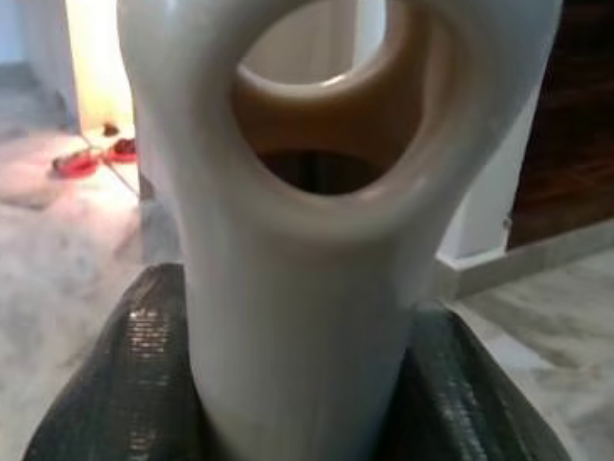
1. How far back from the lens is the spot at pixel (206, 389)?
65 mm
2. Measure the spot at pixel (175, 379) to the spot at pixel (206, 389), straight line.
4 mm
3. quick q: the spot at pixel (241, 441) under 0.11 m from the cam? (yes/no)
Yes
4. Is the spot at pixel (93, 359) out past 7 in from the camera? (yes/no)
No
